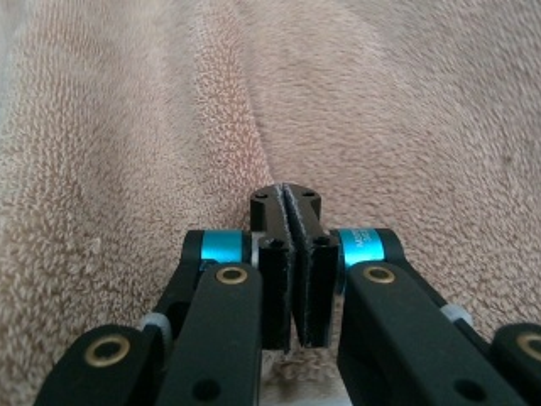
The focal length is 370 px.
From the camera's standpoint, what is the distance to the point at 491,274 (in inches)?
4.94

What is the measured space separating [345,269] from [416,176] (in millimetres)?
83

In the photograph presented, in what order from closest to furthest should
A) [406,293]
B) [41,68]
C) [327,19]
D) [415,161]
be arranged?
[406,293] < [41,68] < [415,161] < [327,19]

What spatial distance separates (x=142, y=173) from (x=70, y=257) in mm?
50

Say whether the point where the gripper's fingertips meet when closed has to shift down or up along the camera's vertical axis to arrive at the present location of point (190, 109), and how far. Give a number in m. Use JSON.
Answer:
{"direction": "up", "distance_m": 0.046}

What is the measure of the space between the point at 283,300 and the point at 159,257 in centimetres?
5.0

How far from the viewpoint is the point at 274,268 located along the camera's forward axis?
0.08 metres

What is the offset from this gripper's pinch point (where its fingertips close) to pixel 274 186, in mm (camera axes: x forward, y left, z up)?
(4, -1, 11)

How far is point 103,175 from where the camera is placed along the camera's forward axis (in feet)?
0.40

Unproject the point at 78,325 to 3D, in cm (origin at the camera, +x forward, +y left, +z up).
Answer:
(8.8, 4.8, -3.0)

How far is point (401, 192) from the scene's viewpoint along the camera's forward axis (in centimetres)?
14.3

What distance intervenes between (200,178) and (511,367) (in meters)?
0.10

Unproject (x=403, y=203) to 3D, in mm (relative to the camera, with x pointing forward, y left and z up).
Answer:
(140, -49, 0)

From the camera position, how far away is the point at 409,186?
145mm

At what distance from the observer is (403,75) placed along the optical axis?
17.5 cm

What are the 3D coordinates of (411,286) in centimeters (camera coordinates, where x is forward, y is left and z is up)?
(6.9, -2.6, -1.5)

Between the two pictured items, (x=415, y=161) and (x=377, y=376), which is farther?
(x=415, y=161)

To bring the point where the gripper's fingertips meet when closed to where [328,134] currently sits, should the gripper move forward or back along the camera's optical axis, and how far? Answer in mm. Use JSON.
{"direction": "forward", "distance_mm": 47}

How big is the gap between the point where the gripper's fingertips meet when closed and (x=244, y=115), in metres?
0.06

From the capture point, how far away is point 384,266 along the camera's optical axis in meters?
0.07

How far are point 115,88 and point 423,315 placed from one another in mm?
148

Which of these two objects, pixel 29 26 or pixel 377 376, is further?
pixel 29 26

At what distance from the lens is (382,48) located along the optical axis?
0.591ft

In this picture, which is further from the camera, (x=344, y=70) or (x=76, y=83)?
(x=344, y=70)

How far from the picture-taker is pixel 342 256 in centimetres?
8.2

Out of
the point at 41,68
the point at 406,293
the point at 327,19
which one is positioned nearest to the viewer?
the point at 406,293

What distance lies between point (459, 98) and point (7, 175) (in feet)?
0.58
